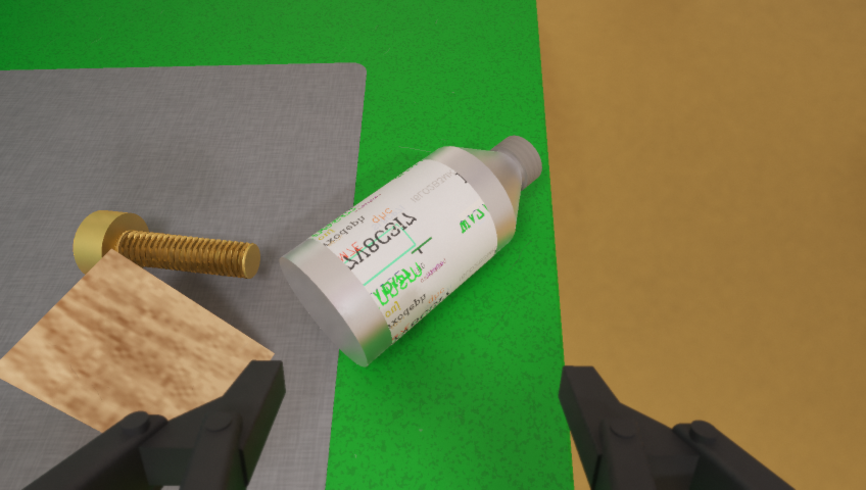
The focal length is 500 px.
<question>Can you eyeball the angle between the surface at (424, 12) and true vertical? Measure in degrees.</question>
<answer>~90°</answer>
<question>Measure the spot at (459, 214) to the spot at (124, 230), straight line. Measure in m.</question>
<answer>~0.184 metres</answer>
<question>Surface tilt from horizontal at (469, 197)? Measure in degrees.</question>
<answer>~29°</answer>
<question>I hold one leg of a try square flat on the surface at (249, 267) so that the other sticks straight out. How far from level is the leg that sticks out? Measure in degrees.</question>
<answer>~0°</answer>
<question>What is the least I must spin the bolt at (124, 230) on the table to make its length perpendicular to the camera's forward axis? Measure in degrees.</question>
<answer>~8°</answer>
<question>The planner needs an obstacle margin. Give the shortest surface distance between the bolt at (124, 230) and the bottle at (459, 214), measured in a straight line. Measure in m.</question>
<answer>~0.026 metres</answer>
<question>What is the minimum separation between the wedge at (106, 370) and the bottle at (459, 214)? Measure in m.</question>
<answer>~0.026 metres</answer>
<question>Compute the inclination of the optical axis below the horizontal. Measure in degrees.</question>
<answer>~53°</answer>
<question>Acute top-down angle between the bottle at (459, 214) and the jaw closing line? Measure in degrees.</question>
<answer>~45°</answer>
